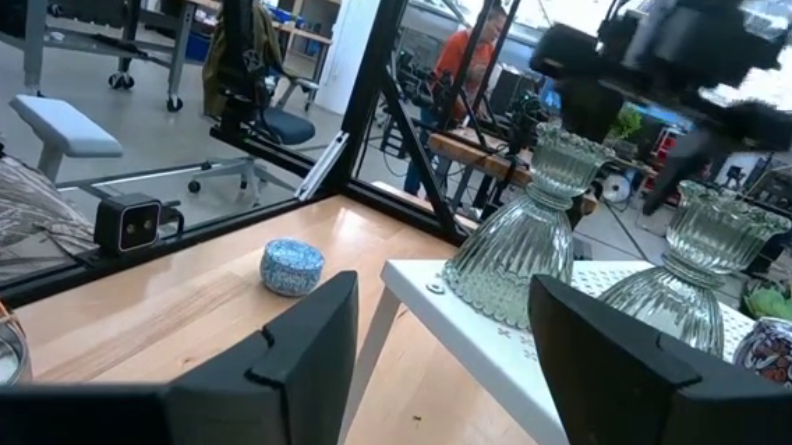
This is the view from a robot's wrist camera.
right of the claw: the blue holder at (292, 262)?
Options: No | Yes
No
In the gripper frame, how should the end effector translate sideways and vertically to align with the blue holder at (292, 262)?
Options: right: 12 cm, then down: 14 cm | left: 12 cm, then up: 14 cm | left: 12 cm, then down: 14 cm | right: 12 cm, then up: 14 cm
left: 12 cm, then down: 14 cm
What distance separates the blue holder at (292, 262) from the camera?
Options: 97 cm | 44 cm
44 cm
